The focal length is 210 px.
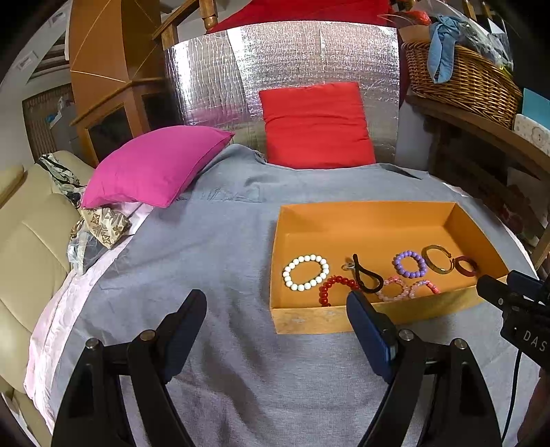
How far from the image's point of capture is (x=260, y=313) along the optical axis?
0.898 feet

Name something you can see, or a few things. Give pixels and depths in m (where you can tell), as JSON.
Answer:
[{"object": "grey cloth", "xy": [213, 241], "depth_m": 0.400}, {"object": "red pillow", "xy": [316, 124], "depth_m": 0.682}, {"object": "dark red bangle", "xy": [465, 265]}, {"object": "gold bangle", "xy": [438, 260]}, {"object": "red bead bracelet", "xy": [335, 287]}, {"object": "purple bead bracelet", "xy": [409, 264]}]

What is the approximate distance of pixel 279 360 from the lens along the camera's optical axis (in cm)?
21.8

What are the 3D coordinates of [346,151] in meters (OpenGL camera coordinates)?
(0.250, 0.295, -0.667)

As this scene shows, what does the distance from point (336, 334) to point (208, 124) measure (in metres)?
0.937

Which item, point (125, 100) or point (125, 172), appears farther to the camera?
point (125, 100)

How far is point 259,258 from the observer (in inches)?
13.92

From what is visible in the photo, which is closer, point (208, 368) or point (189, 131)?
point (208, 368)

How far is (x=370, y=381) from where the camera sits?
0.579 ft

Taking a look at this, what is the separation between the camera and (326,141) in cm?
67.3

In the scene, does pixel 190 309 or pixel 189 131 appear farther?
pixel 189 131

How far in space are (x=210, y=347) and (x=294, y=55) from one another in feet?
3.158

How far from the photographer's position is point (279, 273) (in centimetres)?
29.0

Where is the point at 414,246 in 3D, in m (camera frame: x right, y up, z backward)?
(0.250, -0.019, -0.316)

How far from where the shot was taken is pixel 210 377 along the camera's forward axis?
8.10 inches

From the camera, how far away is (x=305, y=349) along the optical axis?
0.224 metres

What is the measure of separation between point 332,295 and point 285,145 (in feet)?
1.909

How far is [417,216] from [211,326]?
1.321ft
